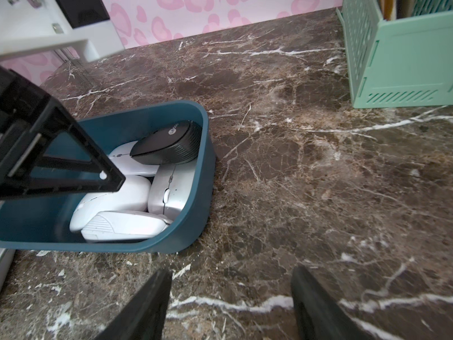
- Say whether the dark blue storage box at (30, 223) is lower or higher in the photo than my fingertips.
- higher
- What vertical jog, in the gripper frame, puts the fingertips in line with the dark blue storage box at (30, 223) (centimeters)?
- down by 7.0 cm
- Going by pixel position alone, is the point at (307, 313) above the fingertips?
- no
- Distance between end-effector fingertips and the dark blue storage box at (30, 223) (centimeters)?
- about 27.7 cm
